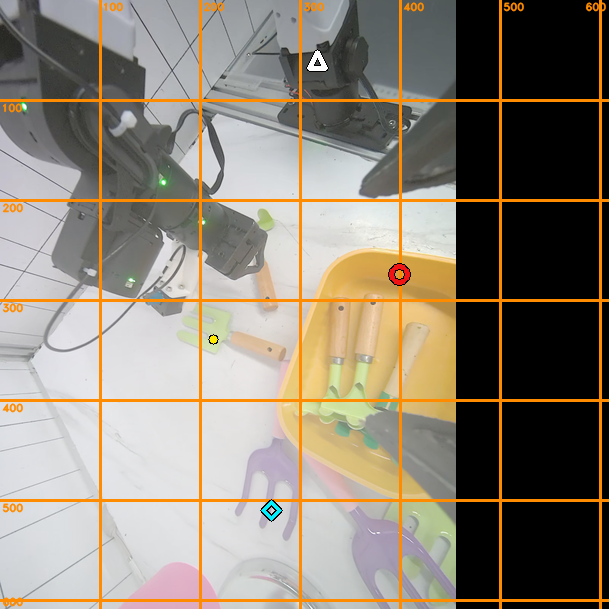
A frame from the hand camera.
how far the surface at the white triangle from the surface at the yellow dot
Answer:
0.389 metres
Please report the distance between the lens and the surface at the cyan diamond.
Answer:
0.323 metres
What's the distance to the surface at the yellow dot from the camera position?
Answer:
0.417 metres
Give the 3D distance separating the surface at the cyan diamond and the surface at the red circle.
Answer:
0.339 metres
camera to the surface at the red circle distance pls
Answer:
0.322 metres
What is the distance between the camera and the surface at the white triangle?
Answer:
0.323 metres
